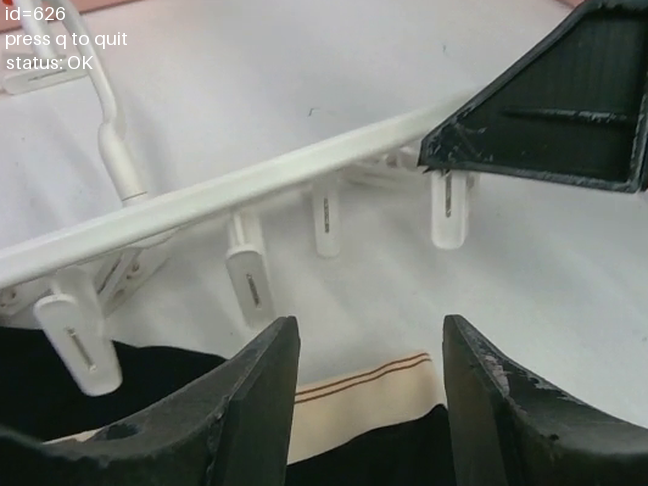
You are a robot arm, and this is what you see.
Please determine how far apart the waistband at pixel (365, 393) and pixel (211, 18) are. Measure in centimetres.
33.6
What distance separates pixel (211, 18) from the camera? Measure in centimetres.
44.1
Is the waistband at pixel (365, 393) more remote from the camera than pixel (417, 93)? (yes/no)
No.
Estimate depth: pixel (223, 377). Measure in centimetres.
10.0
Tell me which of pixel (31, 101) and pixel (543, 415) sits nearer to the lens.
pixel (543, 415)
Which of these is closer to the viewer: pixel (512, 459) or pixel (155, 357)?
pixel (512, 459)
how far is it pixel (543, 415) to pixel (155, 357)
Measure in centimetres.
23.2
